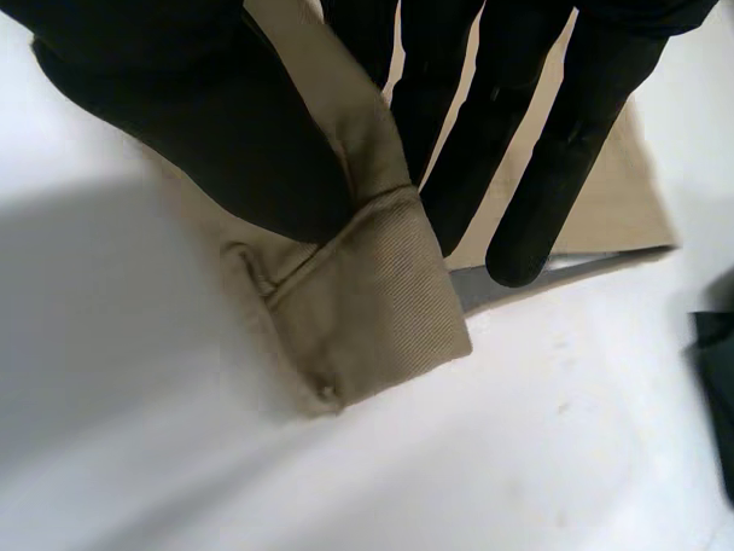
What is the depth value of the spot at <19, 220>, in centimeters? Roughly 15.9 cm.
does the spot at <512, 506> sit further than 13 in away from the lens No.
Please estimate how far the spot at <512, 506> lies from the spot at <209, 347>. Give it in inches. I'd say 6.4 in.
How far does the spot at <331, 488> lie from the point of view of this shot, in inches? It's roughly 7.4 in from the lens.
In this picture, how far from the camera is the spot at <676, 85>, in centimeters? 43.9 cm.
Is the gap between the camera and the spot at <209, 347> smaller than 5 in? No.
